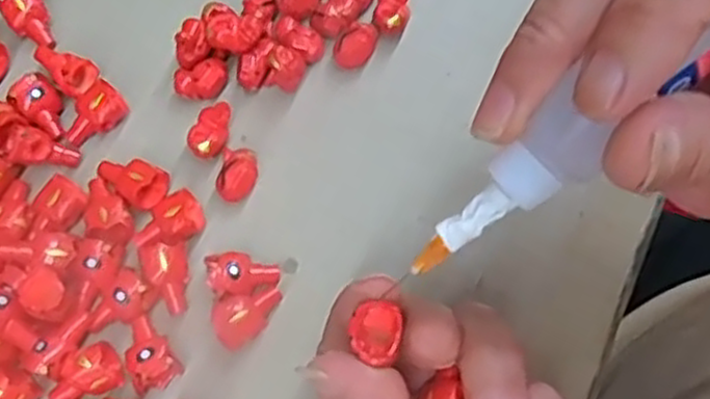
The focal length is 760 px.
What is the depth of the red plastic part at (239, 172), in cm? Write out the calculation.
Edges: (236, 149), (236, 203)
Real span ≈ 2.0 cm
Apparent span = 203 - 149 = 54 px
Depth = focal length * real span / apparent span = 760 * 2.0 / 54 = 28.1 cm
